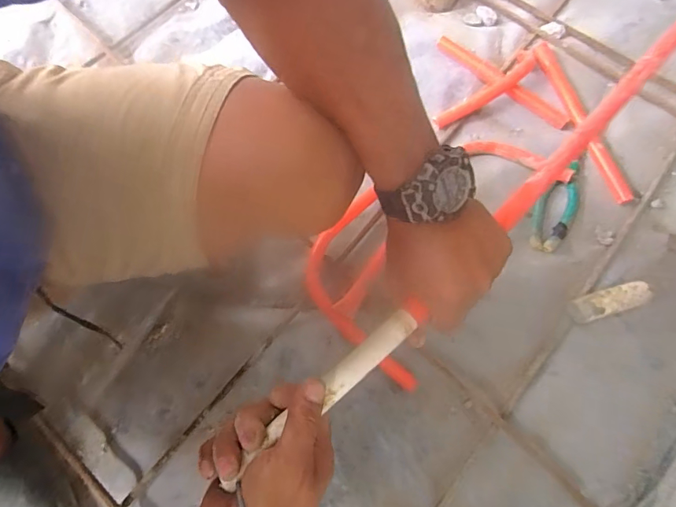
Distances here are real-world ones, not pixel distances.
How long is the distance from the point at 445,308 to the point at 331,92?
0.186 m

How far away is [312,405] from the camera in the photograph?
1.033 ft

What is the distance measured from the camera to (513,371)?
58.9 cm

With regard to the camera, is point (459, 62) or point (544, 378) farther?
point (459, 62)

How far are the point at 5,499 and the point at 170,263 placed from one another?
388 mm

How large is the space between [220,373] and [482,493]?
360 mm

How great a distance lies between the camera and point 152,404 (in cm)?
57.1

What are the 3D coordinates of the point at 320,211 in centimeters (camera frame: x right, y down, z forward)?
(-1.3, -2.9, 30.4)

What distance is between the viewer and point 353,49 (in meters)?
0.262

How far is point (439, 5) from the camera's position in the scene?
87.1 cm

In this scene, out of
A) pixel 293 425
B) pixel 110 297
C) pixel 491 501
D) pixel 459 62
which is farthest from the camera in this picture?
pixel 459 62

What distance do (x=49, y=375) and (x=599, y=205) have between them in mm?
831

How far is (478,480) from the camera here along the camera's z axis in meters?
0.560

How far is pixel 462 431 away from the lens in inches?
22.66

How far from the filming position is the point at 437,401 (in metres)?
0.588

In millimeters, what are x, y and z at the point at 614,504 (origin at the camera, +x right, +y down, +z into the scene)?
(324, 297, 554)

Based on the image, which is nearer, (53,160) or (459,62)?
(53,160)

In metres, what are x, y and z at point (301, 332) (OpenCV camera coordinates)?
(-0.054, 0.111, 0.620)

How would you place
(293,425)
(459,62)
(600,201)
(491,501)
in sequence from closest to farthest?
(293,425)
(491,501)
(600,201)
(459,62)

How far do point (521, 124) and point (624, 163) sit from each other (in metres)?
0.165

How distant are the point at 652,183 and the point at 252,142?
706mm

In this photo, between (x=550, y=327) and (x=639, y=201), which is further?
(x=639, y=201)

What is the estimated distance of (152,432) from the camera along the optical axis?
557 mm
